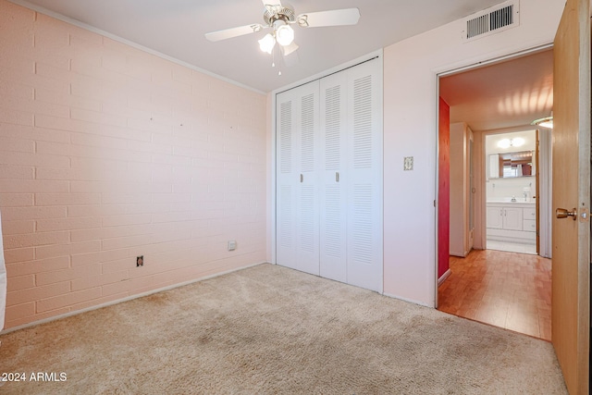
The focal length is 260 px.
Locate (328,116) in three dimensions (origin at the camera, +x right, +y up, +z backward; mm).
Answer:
(398, 987, -3188)

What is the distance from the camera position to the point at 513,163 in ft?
20.8

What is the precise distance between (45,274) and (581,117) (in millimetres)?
3604

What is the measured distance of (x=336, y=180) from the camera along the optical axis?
3.14 meters

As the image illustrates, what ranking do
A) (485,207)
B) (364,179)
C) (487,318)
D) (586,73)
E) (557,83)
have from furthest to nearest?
(485,207), (364,179), (487,318), (557,83), (586,73)

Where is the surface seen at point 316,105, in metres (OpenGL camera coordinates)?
(0.26, 1.16, -3.32)

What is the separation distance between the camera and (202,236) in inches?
125

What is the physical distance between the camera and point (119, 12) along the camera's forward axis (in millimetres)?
2152

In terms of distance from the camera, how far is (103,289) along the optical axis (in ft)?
7.95

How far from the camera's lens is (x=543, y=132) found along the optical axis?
15.0 feet

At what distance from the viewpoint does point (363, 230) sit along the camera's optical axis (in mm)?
2906

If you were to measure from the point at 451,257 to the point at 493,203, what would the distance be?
8.91 ft

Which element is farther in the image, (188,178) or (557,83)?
(188,178)

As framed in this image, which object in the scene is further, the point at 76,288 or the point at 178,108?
the point at 178,108

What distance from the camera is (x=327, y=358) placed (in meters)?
1.67

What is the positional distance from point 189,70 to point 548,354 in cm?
402

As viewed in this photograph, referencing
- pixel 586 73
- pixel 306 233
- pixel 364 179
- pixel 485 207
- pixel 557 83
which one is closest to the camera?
pixel 586 73

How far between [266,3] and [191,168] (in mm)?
1952

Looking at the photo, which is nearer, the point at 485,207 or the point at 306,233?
the point at 306,233

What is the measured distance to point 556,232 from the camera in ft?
5.56

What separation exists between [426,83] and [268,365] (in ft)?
8.59

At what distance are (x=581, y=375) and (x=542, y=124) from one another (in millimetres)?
3764

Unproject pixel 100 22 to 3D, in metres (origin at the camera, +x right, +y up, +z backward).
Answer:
(-1.70, 1.52, -2.28)
